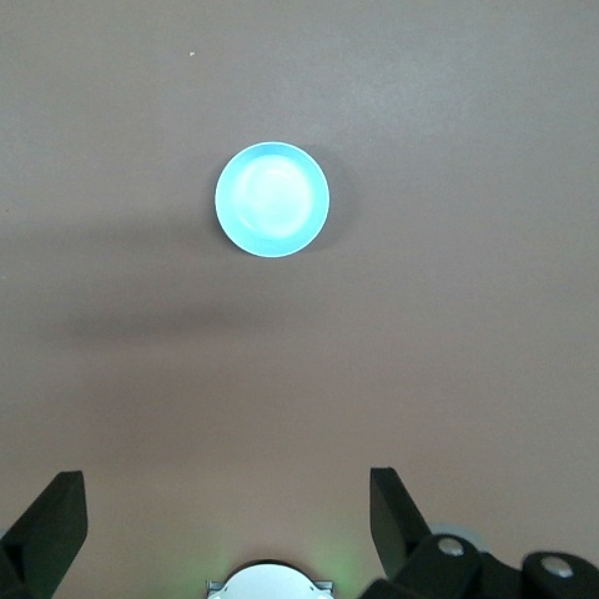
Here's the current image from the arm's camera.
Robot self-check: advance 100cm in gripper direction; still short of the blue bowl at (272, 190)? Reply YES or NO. NO
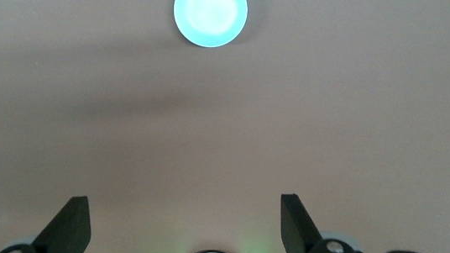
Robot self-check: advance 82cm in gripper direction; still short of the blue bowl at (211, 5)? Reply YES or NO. NO
